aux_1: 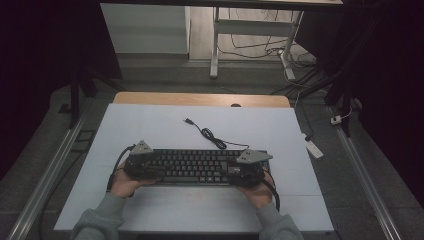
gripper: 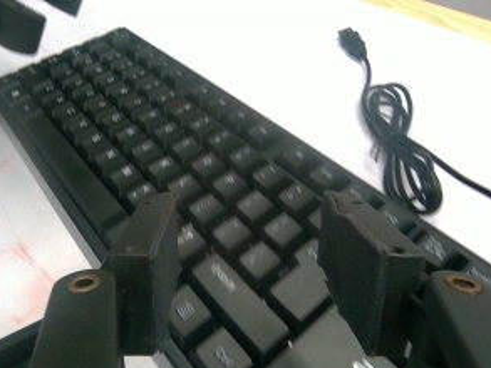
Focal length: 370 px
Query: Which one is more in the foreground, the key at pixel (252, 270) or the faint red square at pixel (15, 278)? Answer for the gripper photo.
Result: key
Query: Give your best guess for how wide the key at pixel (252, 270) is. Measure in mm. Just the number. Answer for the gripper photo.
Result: 17
